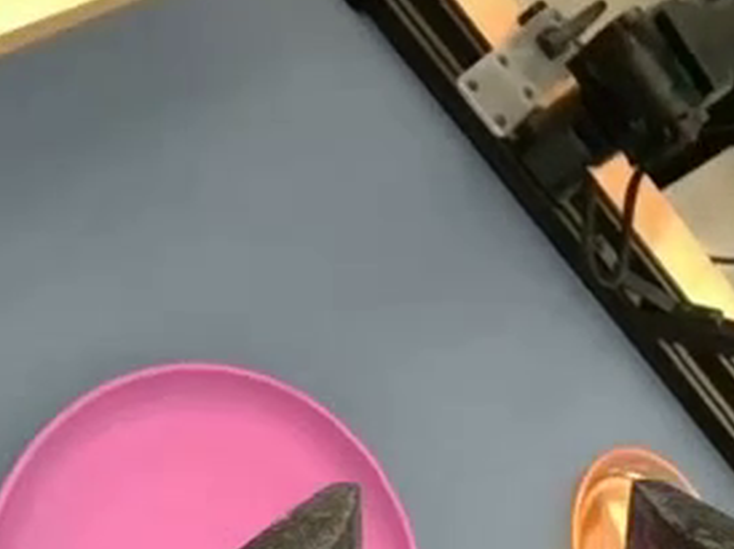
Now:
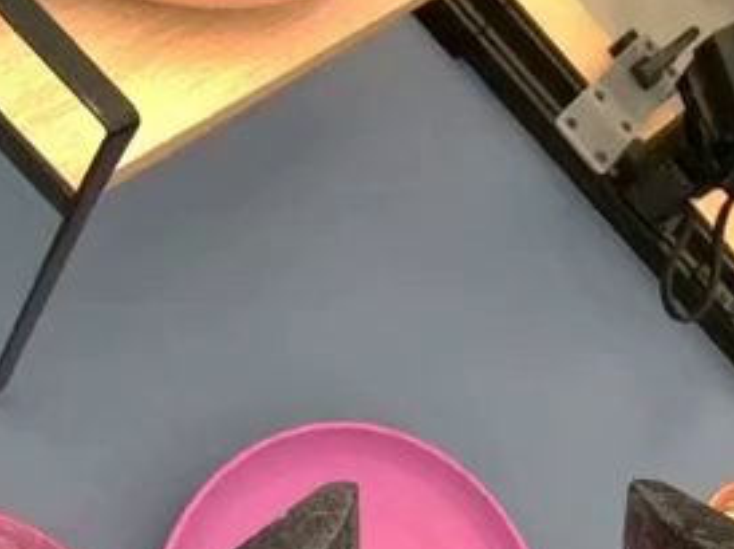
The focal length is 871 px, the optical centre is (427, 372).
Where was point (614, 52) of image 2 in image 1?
[522, 20]
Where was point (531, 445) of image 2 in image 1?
[413, 402]
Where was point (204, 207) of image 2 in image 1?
[74, 137]
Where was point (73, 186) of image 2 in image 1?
out of view
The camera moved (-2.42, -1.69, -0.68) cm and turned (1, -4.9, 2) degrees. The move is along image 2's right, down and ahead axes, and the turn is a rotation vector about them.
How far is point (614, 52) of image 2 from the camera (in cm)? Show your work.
In image 1: (522, 20)
Lens distortion: small
Corrected for the turn = (522, 20) rotated by (-1, 4.9, -2) degrees = (585, 29)
Parallax in x = 585 - 614 = -29 px
Pixels from centre = 585 - 427 = 158 px
Depth = (focal length * move right - pixels from centre * move ahead) / parallax = (871 * (-2.42) - 158 * (-0.68)) / (-29) = (-2107.82 - (-107.44)) / (-29) = -2000.38 / (-29) = 69.0 cm
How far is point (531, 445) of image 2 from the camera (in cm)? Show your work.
In image 1: (413, 402)
Lens distortion: small
Corrected for the turn = (413, 402) rotated by (-1, 4.9, -2) degrees = (489, 416)
Parallax in x = 489 - 531 = -42 px
Pixels from centre = 489 - 427 = 62 px
Depth = (focal length * move right - pixels from centre * move ahead) / parallax = (871 * (-2.42) - 62 * (-0.68)) / (-42) = (-2107.82 - (-42.16)) / (-42) = -2065.66 / (-42) = 49.2 cm
